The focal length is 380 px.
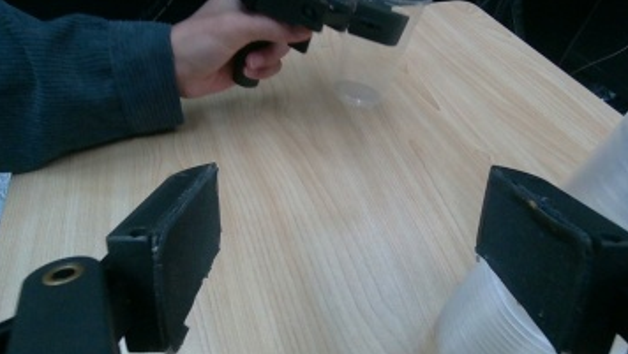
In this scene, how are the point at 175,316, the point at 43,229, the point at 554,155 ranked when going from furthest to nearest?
the point at 554,155, the point at 43,229, the point at 175,316

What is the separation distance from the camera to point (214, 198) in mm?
96

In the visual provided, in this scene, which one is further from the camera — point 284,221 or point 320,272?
point 284,221

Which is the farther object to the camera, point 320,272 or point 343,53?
point 343,53

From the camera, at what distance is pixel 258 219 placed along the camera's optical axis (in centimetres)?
30.1

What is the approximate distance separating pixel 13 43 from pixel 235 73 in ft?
0.524

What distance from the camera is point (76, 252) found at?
27.5 centimetres

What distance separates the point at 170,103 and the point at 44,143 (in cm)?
10.3

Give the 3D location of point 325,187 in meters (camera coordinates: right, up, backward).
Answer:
(0.010, -0.009, -0.327)

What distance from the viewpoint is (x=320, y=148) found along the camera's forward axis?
0.358 metres

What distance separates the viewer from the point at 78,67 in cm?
29.0

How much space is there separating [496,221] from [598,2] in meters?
1.520

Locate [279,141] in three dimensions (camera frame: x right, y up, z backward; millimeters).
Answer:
(-32, 33, -361)

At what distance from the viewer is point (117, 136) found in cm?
33.9

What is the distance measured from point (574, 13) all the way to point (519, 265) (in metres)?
1.550

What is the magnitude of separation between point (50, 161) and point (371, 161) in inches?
11.16

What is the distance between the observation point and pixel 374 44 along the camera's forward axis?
298 millimetres

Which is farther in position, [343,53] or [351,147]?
[351,147]

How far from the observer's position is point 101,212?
0.978ft

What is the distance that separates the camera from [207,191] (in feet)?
0.298

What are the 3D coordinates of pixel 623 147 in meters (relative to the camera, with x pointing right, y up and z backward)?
(0.097, 0.009, -0.120)

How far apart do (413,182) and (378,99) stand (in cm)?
8.0

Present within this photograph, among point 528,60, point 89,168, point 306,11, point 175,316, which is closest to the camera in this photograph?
point 175,316
